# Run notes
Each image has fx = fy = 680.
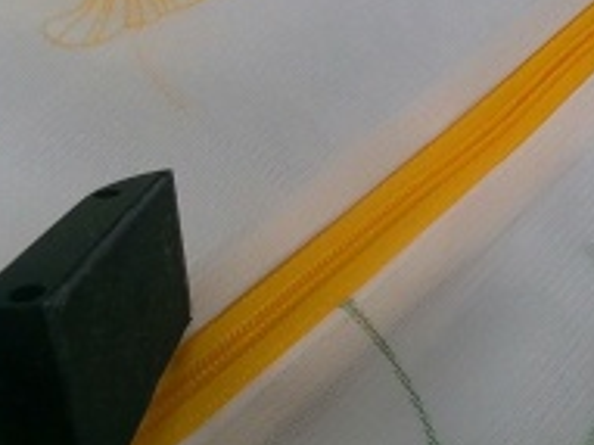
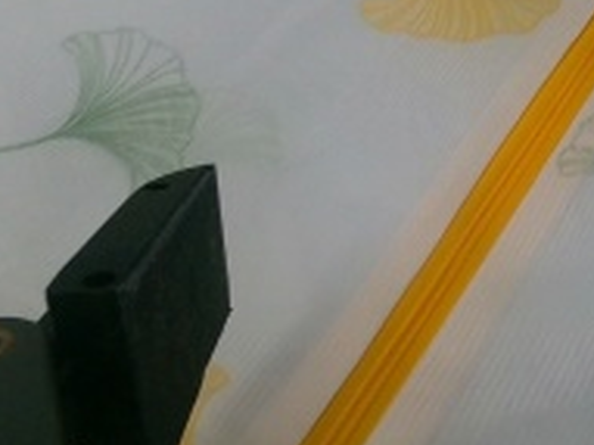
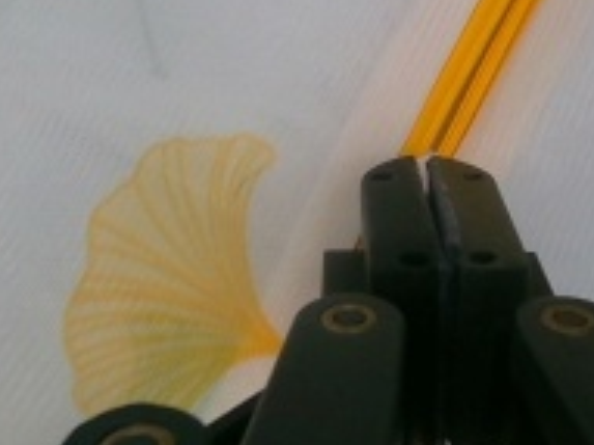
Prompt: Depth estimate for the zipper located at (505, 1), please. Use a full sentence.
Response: In this image, the depth of the zipper located at (505, 1) is roughly 11.7 centimeters.

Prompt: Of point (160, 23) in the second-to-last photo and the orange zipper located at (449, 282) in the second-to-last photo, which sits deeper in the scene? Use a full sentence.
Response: Ranking point (160, 23) in the second-to-last photo and the orange zipper located at (449, 282) in the second-to-last photo by depth, the farther comes out as point (160, 23) in the second-to-last photo.

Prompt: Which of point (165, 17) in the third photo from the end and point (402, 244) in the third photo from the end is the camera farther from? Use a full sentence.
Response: Of point (165, 17) in the third photo from the end and point (402, 244) in the third photo from the end, the more remote from the camera is point (165, 17) in the third photo from the end.

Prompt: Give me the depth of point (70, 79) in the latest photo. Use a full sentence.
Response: The distance from the camera to point (70, 79) in the latest photo is 11.5 centimeters.

